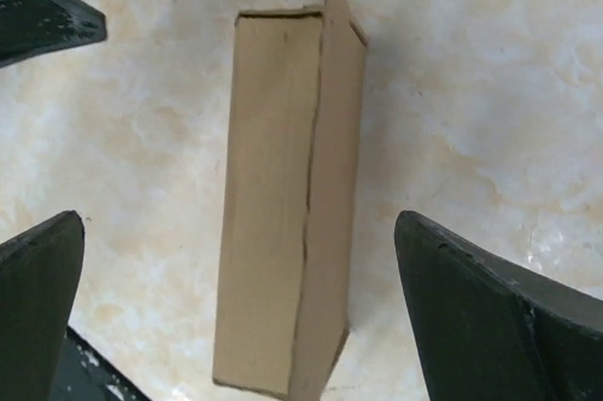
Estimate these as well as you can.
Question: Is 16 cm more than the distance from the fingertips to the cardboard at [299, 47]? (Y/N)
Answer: Y.

